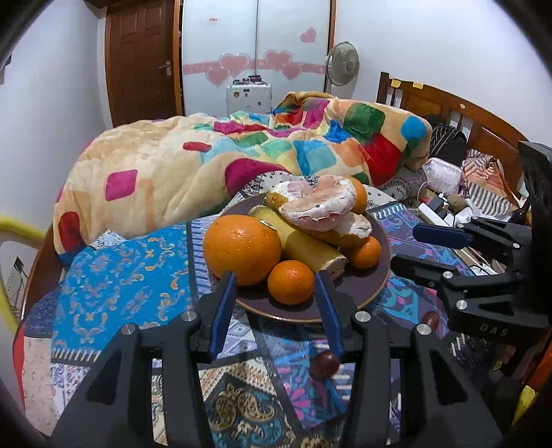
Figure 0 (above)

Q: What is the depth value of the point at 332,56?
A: The point at 332,56 is at a depth of 124.5 centimeters.
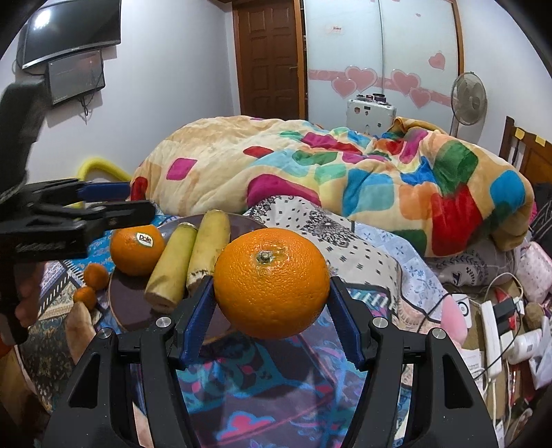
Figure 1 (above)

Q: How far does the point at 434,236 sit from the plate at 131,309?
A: A straight line from the plate at 131,309 to the point at 434,236 would be 50.9 centimeters long.
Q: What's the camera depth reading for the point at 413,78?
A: From the viewpoint of this photo, the point at 413,78 is 115.9 centimeters away.
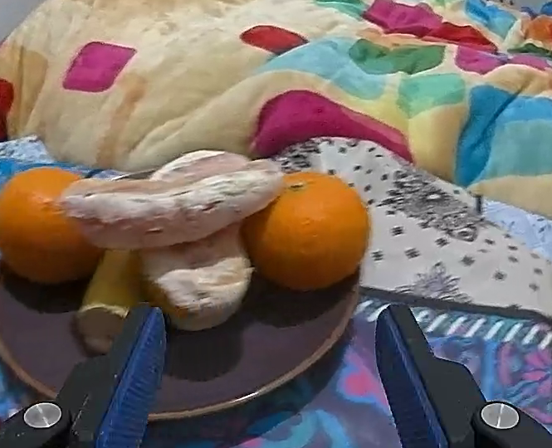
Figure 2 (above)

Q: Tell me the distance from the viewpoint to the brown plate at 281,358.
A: Seen from the camera, the brown plate at 281,358 lies at a depth of 21.2 centimeters.
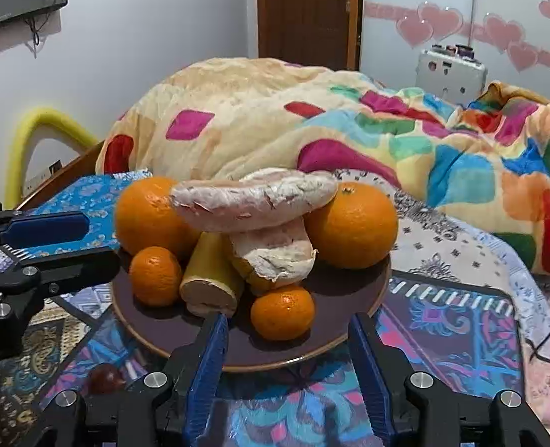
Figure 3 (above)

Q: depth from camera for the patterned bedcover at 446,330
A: The patterned bedcover at 446,330 is at a depth of 16.8 centimeters.
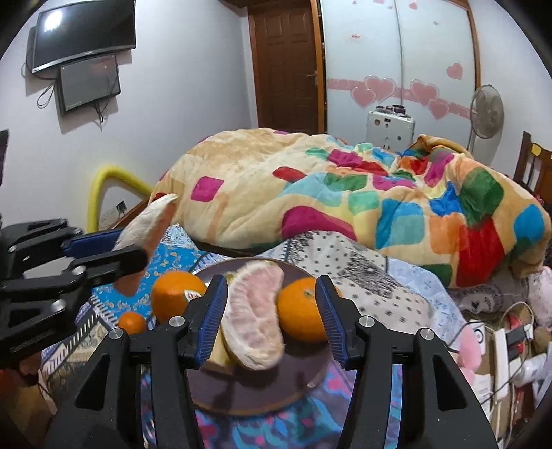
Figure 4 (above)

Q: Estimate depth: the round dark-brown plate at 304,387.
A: In camera coordinates, the round dark-brown plate at 304,387 has a depth of 13.9 centimeters.
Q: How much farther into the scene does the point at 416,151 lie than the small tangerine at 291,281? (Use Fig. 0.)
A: Depth-wise, the point at 416,151 exceeds the small tangerine at 291,281 by 44.5 centimeters.
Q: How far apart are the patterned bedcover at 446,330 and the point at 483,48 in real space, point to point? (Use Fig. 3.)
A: Measured point to point, the patterned bedcover at 446,330 and the point at 483,48 are 197.7 centimeters apart.
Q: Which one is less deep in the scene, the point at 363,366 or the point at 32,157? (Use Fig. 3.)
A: The point at 363,366 and the point at 32,157 differ in depth, and the closer of them is the point at 363,366.
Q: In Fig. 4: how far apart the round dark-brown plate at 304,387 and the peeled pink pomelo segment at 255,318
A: Taking depth into account, the round dark-brown plate at 304,387 and the peeled pink pomelo segment at 255,318 are 7.4 centimeters apart.
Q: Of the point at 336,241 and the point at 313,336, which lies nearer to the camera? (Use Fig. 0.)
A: Looking at the point at 336,241 and the point at 313,336, what sits nearer the lens is the point at 313,336.
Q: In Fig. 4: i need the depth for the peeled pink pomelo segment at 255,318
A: The peeled pink pomelo segment at 255,318 lies at roughly 16.3 centimeters from the camera.
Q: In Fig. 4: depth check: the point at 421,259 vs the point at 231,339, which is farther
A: Of the point at 421,259 and the point at 231,339, the one with the larger depth is the point at 421,259.
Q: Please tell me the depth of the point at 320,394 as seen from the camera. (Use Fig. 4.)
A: Along the camera's viewing axis, the point at 320,394 is 14.7 centimeters out.
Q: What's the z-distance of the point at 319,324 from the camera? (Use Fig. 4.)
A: Measured from the camera, the point at 319,324 is 16.3 centimeters away.
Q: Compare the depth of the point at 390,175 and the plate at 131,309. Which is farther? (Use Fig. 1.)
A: Seen from the camera, of the point at 390,175 and the plate at 131,309 the further one is the point at 390,175.
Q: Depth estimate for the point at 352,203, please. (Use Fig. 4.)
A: The camera depth at the point at 352,203 is 46.7 centimeters.
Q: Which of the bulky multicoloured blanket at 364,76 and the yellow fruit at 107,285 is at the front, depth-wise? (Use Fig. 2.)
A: When the bulky multicoloured blanket at 364,76 and the yellow fruit at 107,285 are compared by distance to the camera, the closer is the yellow fruit.
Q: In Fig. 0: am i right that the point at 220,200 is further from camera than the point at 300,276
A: Yes.
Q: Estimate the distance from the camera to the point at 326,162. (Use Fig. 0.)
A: The distance between the camera and the point at 326,162 comes out to 53.6 centimeters.
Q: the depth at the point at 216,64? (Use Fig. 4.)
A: Seen from the camera, the point at 216,64 lies at a depth of 162.8 centimeters.
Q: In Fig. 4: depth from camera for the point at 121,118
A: The point at 121,118 appears at a camera distance of 96.0 centimeters.
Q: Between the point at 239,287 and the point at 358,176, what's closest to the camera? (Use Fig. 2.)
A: Out of the point at 239,287 and the point at 358,176, closest to the camera is the point at 239,287.
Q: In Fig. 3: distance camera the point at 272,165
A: The depth of the point at 272,165 is 45.3 centimeters.
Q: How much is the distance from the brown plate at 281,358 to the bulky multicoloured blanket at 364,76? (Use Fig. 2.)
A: Measured point to point, the brown plate at 281,358 and the bulky multicoloured blanket at 364,76 are 43.3 centimeters apart.
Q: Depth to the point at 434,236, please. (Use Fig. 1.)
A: The point at 434,236 lies at roughly 34.3 centimeters from the camera.
